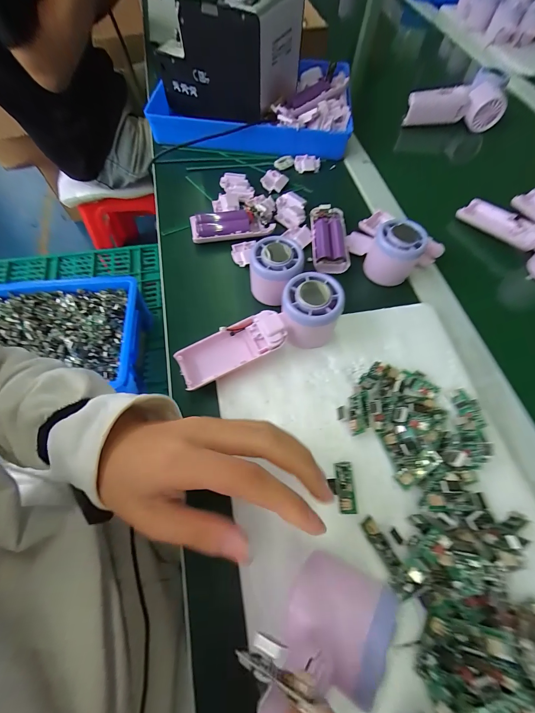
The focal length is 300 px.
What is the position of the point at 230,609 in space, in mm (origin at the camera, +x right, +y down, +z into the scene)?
(-33, 229, 267)

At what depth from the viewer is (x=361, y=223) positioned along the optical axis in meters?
0.389

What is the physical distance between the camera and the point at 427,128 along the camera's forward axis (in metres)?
0.533

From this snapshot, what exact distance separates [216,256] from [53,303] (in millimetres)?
425

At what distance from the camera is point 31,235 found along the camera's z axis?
145.0 cm

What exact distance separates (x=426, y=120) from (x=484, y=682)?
2.351 feet

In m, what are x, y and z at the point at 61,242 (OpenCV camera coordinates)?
(-1.012, -0.563, 1.454)

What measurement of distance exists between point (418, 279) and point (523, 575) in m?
0.289

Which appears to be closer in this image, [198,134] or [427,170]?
[198,134]

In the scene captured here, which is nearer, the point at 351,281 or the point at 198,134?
the point at 351,281

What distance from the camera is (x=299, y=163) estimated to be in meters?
0.451

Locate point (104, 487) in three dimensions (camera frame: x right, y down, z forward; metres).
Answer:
(-0.105, 0.085, 0.190)

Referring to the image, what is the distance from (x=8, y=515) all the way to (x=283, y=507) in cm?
27.4

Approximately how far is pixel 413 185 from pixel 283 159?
0.324 metres

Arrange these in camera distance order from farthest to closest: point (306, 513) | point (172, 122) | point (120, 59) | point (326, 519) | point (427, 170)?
point (120, 59), point (427, 170), point (172, 122), point (326, 519), point (306, 513)

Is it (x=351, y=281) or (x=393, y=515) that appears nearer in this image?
(x=393, y=515)

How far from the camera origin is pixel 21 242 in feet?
4.857

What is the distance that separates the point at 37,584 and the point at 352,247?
488 mm

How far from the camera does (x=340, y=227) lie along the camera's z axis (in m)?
0.376

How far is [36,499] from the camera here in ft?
1.071

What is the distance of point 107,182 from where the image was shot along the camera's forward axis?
755mm

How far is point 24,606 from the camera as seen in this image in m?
0.259

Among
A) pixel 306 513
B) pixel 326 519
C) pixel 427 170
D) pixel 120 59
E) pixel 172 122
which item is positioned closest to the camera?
pixel 306 513
